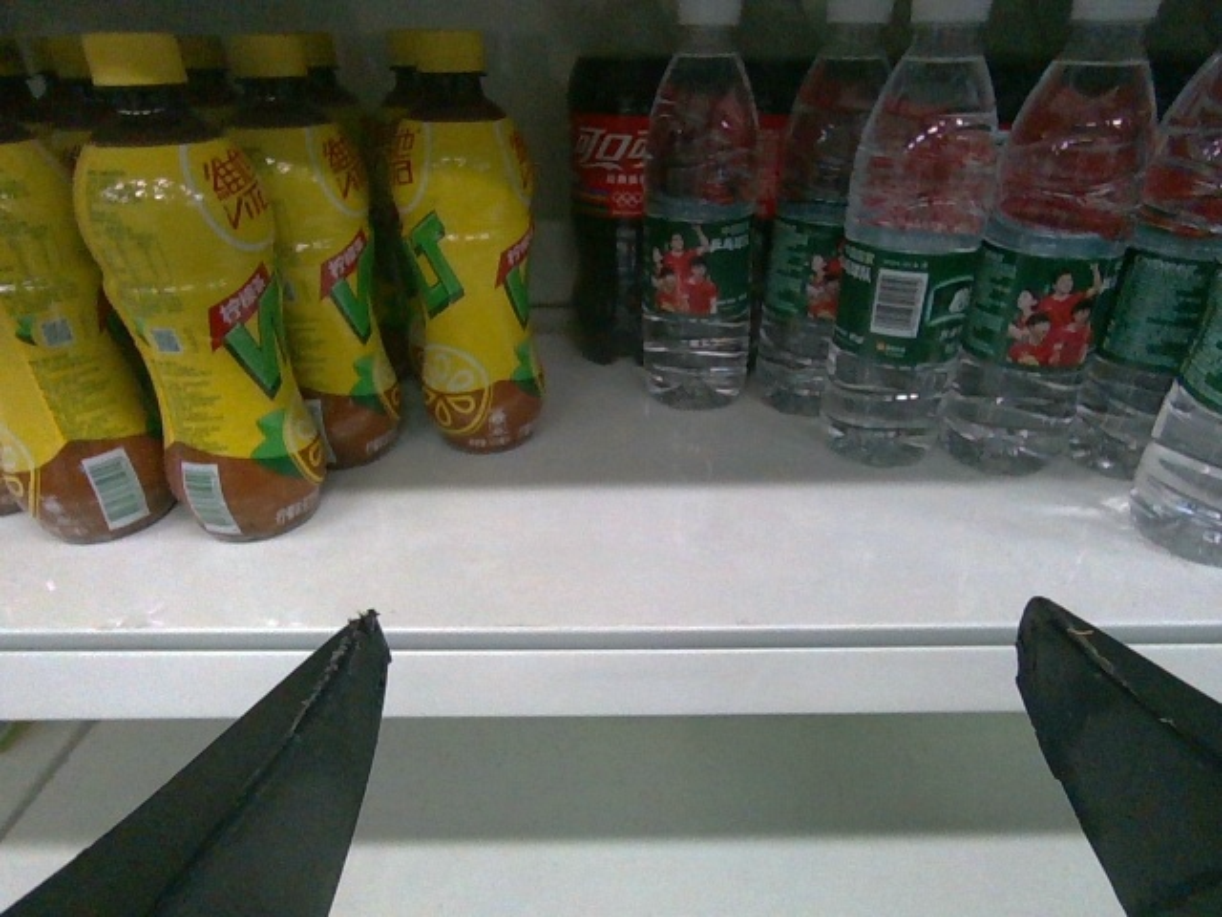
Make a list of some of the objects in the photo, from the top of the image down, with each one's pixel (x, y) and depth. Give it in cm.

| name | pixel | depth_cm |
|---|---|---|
| yellow tea bottle | [37, 52] | 39.0 |
| clear plastic water bottle | [839, 92] | 38.3 |
| dark cola bottle | [610, 96] | 43.8 |
| yellow tea bottle | [338, 104] | 37.4 |
| clear plastic water bottle | [703, 121] | 39.4 |
| clear plastic water bottle | [1077, 149] | 32.7 |
| yellow tea bottle | [461, 170] | 34.3 |
| yellow tea bottle | [316, 180] | 33.3 |
| clear plastic water bottle | [923, 182] | 34.2 |
| yellow tea bottle | [176, 220] | 27.5 |
| clear plastic water bottle | [1171, 260] | 34.5 |
| yellow tea bottle | [394, 310] | 43.4 |
| yellow tea bottle | [81, 455] | 32.5 |

